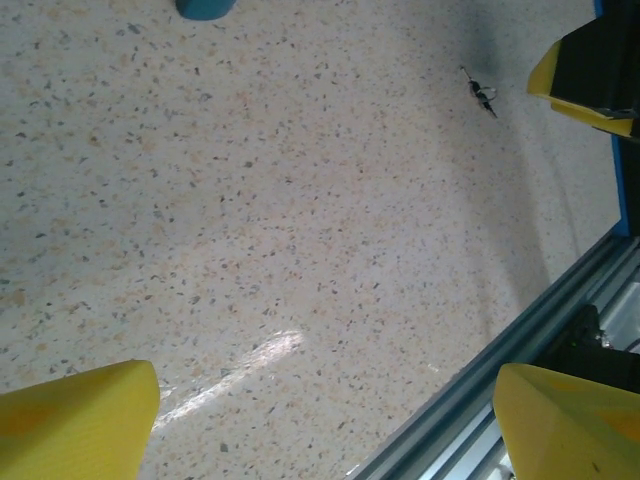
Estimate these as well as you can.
Along the camera's viewing axis, the point at (x=194, y=173) is 17.8 cm out.
From the point at (x=146, y=113) to the point at (x=456, y=316) it is 25.0 cm.
Of the two, the point at (x=456, y=316) and the point at (x=536, y=320), the farther is the point at (x=536, y=320).
The estimated depth of the point at (x=179, y=317) from the camera is 17.3 cm.
The segment joining the point at (x=580, y=233) and the point at (x=536, y=320) has a length of 13.9 cm.
